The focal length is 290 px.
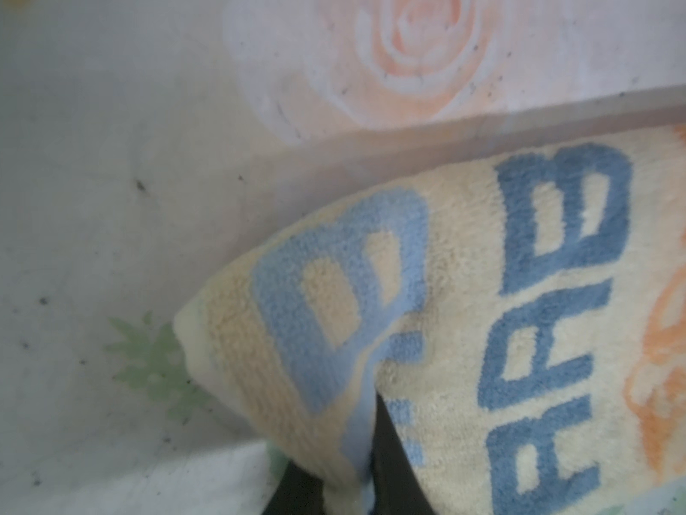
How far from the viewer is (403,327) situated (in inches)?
3.05

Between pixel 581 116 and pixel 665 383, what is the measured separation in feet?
0.317

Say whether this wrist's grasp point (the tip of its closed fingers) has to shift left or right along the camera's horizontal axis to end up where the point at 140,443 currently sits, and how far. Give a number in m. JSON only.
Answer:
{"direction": "left", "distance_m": 0.061}

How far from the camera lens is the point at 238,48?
6.6 centimetres

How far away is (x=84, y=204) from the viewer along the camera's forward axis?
0.069 metres

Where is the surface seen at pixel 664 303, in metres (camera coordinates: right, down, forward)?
(0.107, 0.014, 0.094)

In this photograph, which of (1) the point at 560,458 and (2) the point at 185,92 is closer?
(2) the point at 185,92

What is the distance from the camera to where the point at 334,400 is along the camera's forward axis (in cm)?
6.5

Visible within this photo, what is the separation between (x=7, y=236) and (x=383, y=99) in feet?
0.309

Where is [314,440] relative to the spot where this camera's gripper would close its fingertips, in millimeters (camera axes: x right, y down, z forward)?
(-8, -10, -31)

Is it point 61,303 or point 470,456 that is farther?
point 470,456

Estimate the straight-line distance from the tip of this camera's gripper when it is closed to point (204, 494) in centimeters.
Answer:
5.2

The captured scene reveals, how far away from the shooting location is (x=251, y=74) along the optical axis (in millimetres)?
68

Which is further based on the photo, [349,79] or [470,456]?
[470,456]

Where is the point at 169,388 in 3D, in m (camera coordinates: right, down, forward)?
(-0.049, 0.035, 0.085)

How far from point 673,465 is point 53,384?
20.7 cm

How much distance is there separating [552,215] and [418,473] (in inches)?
3.22

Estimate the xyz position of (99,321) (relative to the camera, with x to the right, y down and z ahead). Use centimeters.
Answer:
(-6.2, 1.5, 7.6)

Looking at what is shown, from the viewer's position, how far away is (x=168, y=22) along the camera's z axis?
0.062 meters

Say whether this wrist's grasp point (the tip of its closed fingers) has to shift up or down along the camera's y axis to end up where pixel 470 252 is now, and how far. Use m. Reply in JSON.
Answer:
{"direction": "up", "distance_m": 0.049}

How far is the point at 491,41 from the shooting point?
0.078 metres

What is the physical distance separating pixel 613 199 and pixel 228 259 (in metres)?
0.106

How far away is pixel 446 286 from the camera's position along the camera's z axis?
74 millimetres

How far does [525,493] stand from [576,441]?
2.4 cm

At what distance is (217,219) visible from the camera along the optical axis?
75 millimetres
